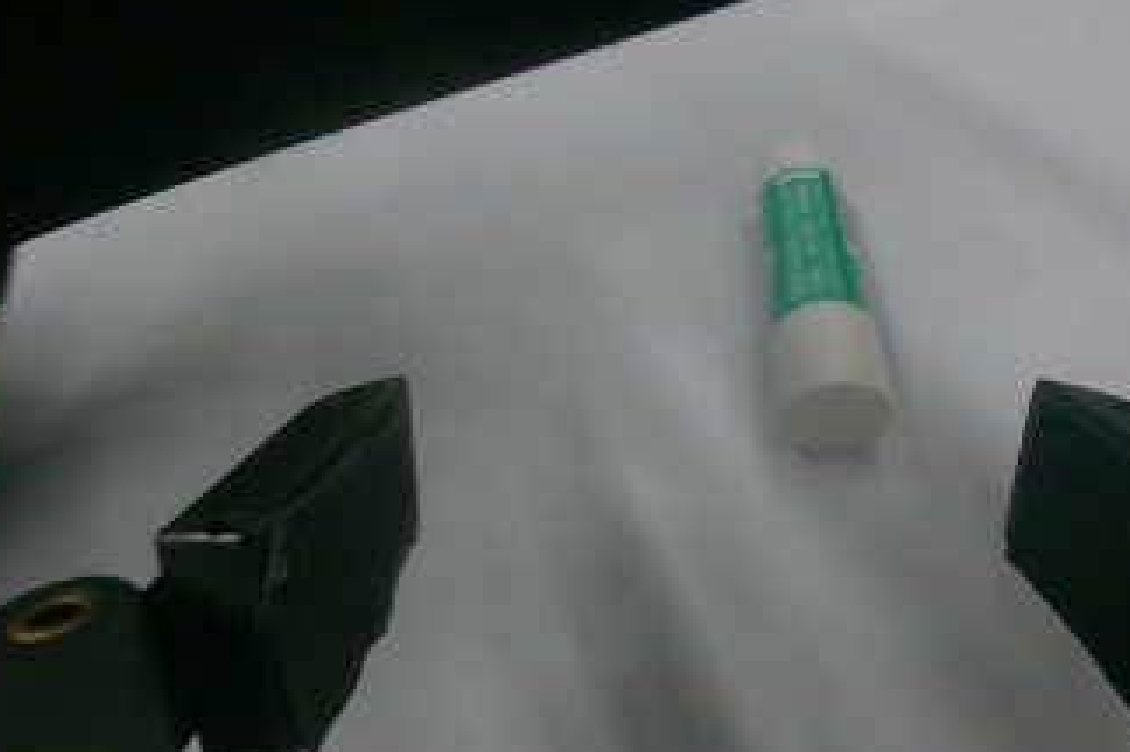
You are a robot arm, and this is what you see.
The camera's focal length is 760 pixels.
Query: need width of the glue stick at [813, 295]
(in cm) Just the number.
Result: 2.2
